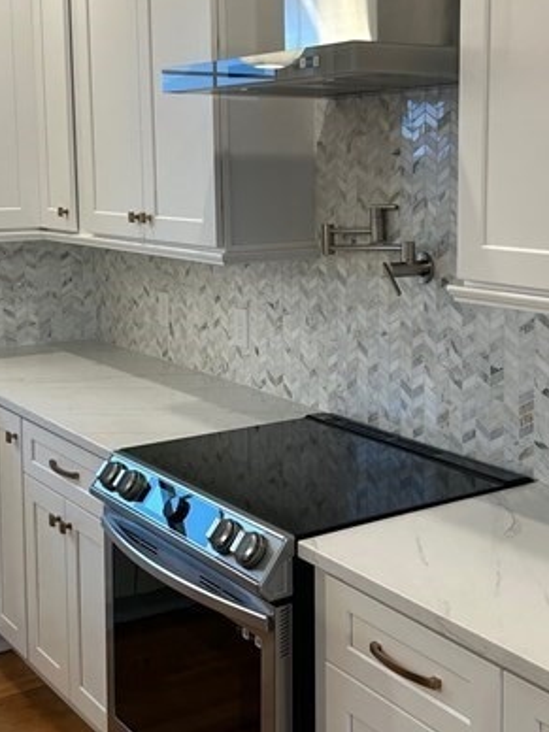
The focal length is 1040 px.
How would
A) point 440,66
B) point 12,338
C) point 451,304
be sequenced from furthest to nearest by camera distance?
point 12,338 > point 451,304 > point 440,66

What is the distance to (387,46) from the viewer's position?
1.89 metres

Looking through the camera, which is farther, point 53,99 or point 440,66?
point 53,99

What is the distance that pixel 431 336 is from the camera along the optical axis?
96.9 inches

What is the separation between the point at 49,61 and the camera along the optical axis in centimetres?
342

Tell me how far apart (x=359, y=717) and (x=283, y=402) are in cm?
129

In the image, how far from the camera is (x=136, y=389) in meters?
3.27

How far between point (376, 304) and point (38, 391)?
1.19 meters

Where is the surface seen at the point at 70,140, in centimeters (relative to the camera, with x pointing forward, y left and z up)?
(336, 66, 73)

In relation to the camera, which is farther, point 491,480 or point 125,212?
point 125,212

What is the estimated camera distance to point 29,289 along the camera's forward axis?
4061 millimetres

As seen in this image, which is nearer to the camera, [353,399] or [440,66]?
[440,66]

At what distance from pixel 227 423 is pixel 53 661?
89cm

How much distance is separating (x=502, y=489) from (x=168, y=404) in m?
1.18

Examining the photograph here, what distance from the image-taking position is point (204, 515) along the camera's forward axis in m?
2.12

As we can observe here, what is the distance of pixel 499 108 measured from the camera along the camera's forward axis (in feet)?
5.86

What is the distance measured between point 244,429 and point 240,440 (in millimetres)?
125

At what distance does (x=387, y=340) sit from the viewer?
2610mm

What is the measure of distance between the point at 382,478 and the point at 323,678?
477 millimetres

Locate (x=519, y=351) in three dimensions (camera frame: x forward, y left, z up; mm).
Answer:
(2219, -527, 31)

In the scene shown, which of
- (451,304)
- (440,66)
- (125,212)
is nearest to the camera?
(440,66)

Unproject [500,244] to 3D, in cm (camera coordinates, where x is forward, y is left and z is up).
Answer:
(182, -40, 22)

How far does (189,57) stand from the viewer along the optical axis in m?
2.66
